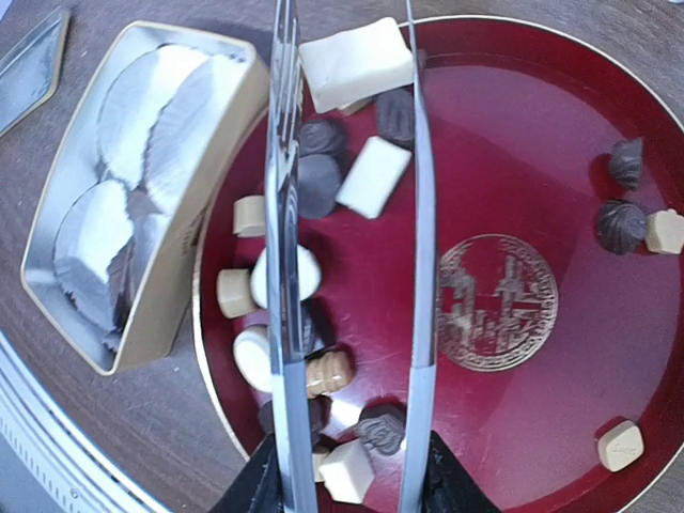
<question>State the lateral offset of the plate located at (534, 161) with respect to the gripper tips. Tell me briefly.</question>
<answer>Probably 97 mm to the right.</answer>
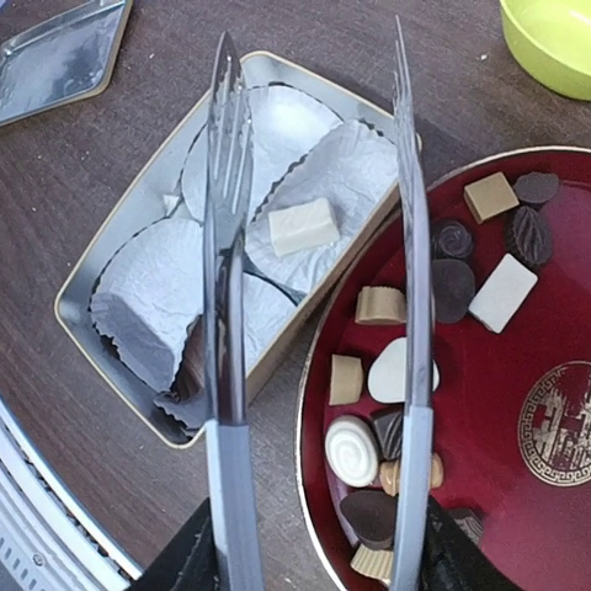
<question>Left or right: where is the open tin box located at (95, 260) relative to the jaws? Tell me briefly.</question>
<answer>From what I can see, left.</answer>
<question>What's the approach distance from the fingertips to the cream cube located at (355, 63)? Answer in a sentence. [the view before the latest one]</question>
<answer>It's 54 mm.</answer>
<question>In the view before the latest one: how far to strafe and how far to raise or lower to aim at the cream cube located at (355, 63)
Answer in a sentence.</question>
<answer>Shift 1 mm to the right and 100 mm up.</answer>
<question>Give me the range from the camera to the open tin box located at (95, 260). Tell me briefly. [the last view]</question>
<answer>215 mm.</answer>
